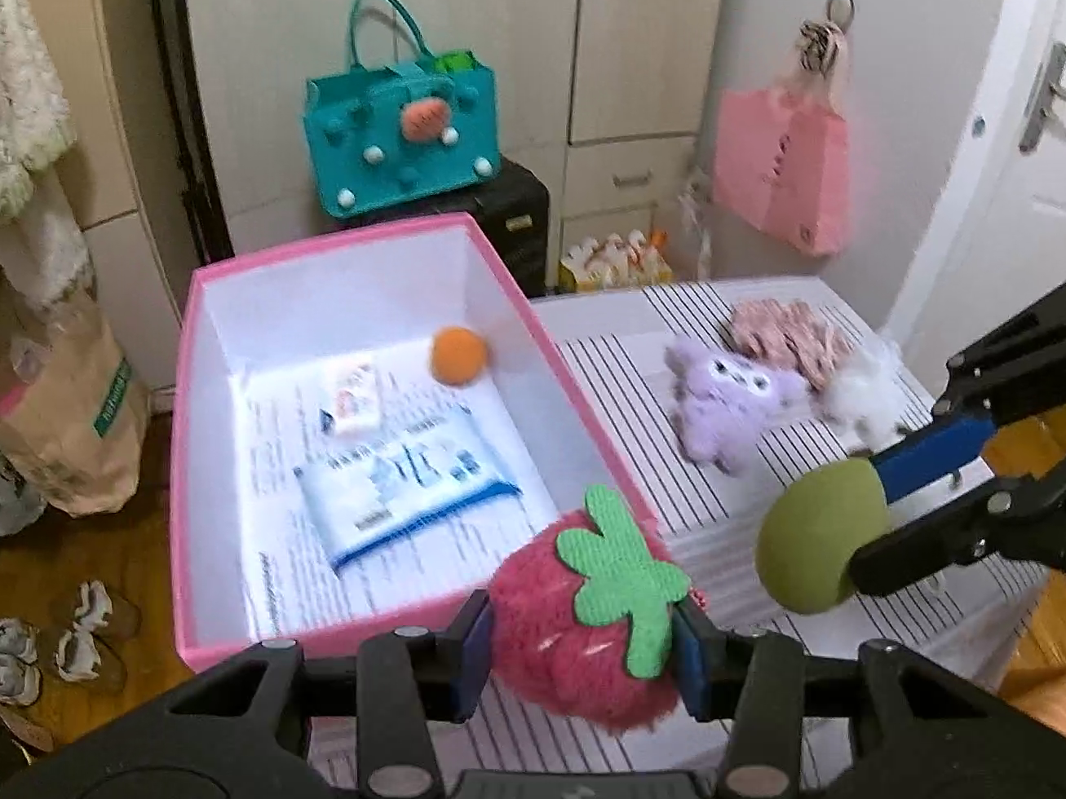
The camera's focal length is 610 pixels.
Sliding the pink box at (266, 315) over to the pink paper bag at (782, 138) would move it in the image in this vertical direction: up.
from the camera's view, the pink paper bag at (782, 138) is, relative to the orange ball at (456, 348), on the right.
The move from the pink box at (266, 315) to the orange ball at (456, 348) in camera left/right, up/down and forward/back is 138 mm right, 25 mm down and 35 mm forward.
